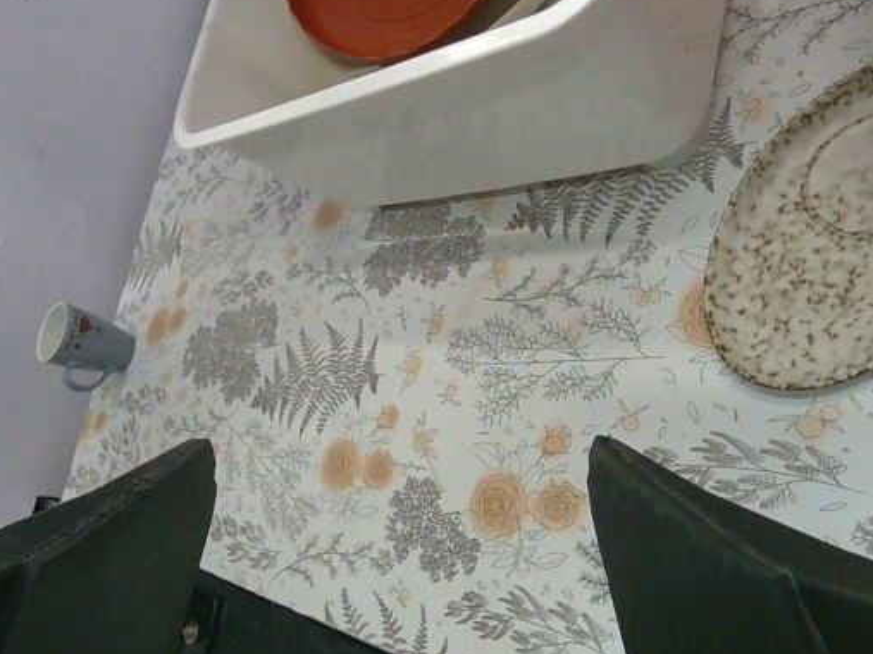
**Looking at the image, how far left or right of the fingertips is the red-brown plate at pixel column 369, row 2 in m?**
0.02 left

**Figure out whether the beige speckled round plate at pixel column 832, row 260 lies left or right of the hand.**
right

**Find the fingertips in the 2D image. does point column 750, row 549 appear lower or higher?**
lower

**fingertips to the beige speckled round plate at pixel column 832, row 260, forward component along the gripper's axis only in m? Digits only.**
0.17

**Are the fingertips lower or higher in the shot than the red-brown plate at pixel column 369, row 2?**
lower

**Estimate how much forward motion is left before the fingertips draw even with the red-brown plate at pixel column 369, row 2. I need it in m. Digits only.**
0.35

